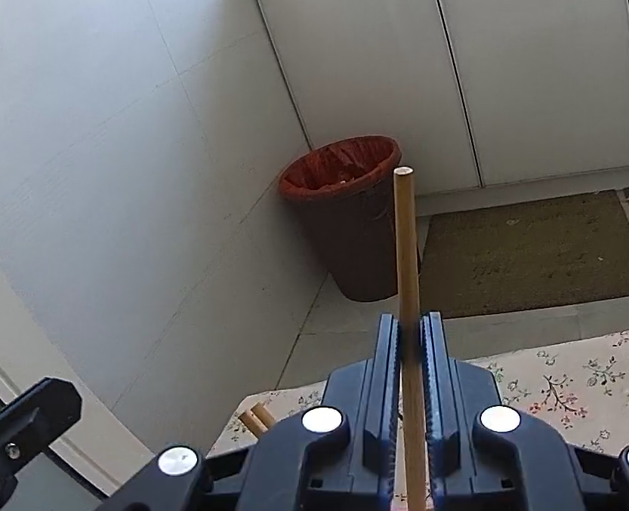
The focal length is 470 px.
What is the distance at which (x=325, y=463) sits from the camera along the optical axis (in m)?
0.07

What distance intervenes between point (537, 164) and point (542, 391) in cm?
74.5

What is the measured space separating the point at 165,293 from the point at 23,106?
349 millimetres

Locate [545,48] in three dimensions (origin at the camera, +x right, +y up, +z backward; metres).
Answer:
(0.461, 0.426, -0.801)

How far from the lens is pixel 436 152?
3.432 feet

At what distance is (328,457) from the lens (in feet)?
0.25

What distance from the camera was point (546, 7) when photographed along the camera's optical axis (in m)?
0.75

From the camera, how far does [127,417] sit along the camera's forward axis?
1.955 ft

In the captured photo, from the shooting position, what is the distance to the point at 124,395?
59.8cm

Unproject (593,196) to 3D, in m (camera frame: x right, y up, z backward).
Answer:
(0.678, 0.138, -0.987)

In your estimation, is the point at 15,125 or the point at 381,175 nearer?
the point at 15,125

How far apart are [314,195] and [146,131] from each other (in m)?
0.33

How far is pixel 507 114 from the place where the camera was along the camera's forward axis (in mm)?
925

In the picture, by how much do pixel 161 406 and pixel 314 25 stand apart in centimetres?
82.0

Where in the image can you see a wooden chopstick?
(406, 245)

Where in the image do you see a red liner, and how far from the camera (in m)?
(330, 167), 1.056 m

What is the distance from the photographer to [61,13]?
1.689 ft

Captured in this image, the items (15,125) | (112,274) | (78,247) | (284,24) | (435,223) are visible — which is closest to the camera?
(15,125)

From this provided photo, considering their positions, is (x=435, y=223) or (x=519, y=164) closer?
(x=519, y=164)
